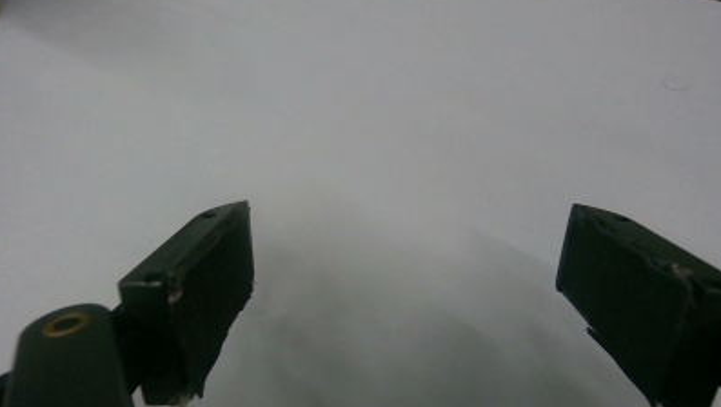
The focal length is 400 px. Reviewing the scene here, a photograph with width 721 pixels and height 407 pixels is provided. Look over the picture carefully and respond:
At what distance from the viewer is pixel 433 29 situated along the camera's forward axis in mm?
241

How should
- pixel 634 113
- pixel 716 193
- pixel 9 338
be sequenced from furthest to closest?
1. pixel 634 113
2. pixel 716 193
3. pixel 9 338

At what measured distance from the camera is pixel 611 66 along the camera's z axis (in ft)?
0.755

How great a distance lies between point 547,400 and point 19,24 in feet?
0.964

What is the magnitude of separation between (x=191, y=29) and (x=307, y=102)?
0.088m

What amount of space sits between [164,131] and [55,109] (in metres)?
0.050

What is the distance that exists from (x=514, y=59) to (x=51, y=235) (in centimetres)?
23.6

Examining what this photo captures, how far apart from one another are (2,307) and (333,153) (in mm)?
122

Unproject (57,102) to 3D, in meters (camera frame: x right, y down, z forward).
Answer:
(-0.134, -0.045, 0.176)

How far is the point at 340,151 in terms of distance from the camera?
172 millimetres

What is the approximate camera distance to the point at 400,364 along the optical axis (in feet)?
0.397

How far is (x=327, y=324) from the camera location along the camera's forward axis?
127mm

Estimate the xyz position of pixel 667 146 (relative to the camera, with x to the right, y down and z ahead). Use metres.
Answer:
(0.151, -0.028, 0.191)

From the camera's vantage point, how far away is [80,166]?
0.510ft

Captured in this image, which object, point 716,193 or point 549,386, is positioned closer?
point 549,386

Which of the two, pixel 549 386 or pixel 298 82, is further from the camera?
pixel 298 82

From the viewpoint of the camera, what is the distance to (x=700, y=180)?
0.178 meters

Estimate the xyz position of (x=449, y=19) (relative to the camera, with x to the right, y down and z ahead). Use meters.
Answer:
(0.057, -0.117, 0.251)

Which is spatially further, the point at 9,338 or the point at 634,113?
the point at 634,113

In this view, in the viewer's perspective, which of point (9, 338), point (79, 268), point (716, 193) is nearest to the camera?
point (9, 338)

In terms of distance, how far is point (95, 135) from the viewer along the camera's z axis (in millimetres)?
166

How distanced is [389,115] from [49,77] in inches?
6.29

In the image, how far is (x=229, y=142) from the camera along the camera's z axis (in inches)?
6.70
